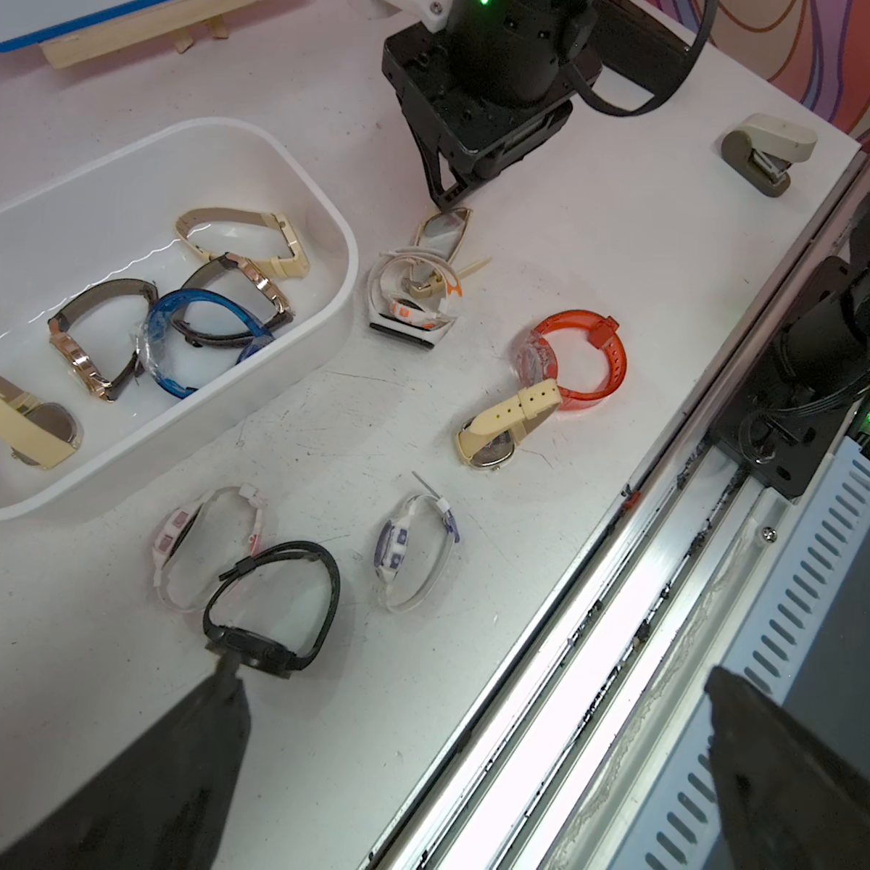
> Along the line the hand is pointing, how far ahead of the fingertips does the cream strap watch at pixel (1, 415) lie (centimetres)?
Looks like 16 cm.
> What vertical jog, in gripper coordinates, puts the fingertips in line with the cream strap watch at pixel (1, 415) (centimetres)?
Move the gripper 2 cm down.
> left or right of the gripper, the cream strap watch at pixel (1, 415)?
I'd say left.
